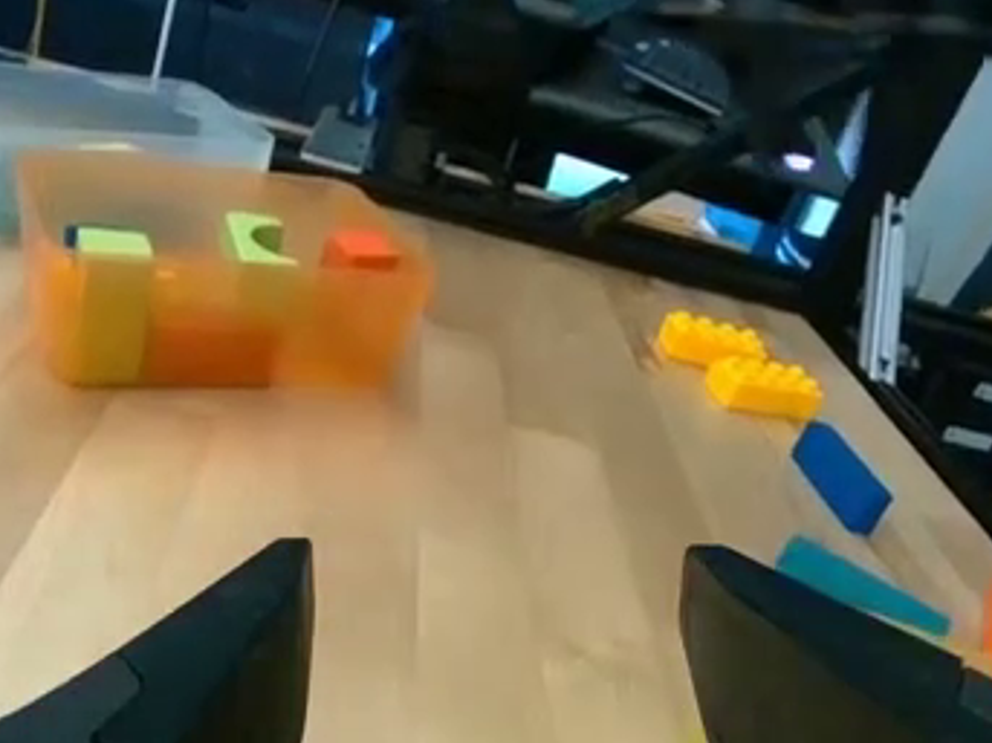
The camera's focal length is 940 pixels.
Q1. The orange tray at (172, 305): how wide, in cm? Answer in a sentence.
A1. The width across the orange tray at (172, 305) works out to 18.8 centimetres.

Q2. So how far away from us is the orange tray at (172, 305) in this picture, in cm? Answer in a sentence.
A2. Relative to the camera, the orange tray at (172, 305) sits at a depth of 41.2 centimetres.

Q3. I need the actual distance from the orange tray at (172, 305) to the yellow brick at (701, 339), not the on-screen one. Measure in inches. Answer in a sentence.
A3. Measured point to point, the orange tray at (172, 305) and the yellow brick at (701, 339) are 14.2 inches apart.

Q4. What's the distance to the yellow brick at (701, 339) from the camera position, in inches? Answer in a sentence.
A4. Looking through the camera, the yellow brick at (701, 339) is about 24.2 inches away.

